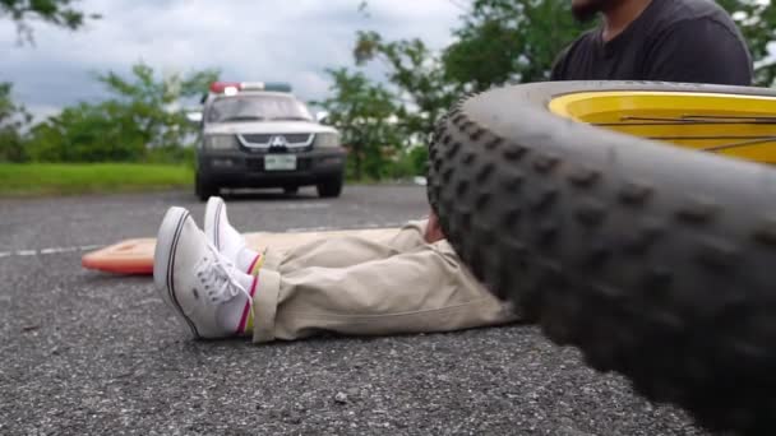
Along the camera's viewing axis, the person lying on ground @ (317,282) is 228 centimeters out.
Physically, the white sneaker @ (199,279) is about 28 centimeters in length.
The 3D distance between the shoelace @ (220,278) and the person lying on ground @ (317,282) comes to 21 centimeters.
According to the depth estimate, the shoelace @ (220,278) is 221 centimeters from the camera.
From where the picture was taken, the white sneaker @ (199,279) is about 218 centimeters away.
